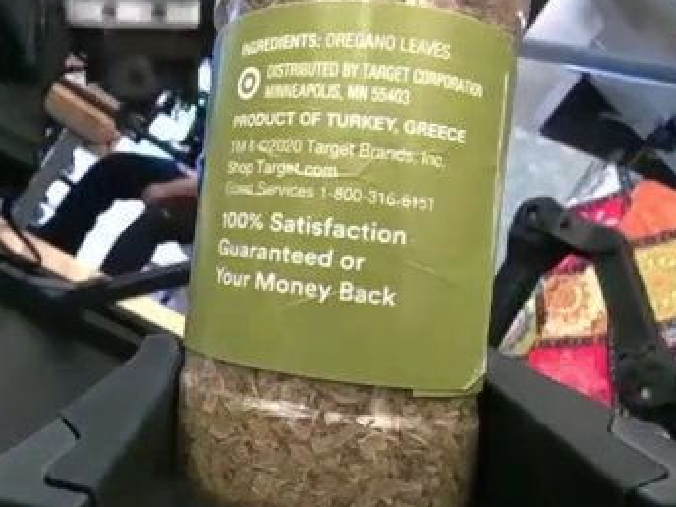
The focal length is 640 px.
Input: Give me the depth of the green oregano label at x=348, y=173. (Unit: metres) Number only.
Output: 0.081
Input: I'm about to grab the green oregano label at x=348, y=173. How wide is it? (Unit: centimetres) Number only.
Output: 4.1
